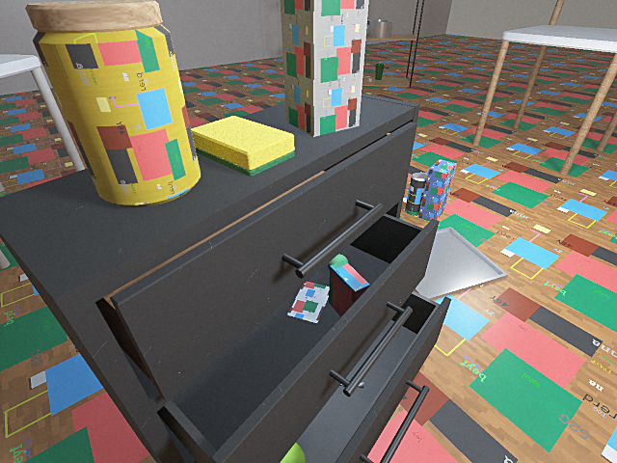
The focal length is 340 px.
What is the distance between the card at pixel (309, 302) and the box at pixel (437, 189), measured point to point?
Approx. 62.8 cm
How far does the jar at pixel (120, 95) lie from the point of view of this shot?
Approx. 23.4 cm
Distance of the spot at (460, 180) from the lens?
Approx. 130.8 cm
Depth reading at the box at pixel (437, 189)?
Approx. 102.0 cm
What depth does the camera see the tray at pixel (456, 266) at?
Approx. 91.1 cm
In terms of depth, which comes first from the camera: the spot at (126, 233) or the card at pixel (309, 302)?
The spot at (126, 233)
At what distance from the camera does the spot at (175, 331) appear?
Approx. 28.0 cm
I need to know: is the spot at (376, 404) over 30 cm from the camera?
Yes
